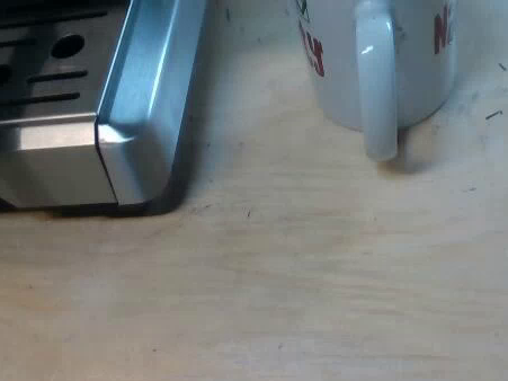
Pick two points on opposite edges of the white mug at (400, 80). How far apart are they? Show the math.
Real size ≈ 7.6 cm
Endpoints: (313, 80), (454, 80)
Apparent size = 454 - 313 = 141 px
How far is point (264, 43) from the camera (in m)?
0.434
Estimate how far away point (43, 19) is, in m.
0.387
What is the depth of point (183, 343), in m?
0.326
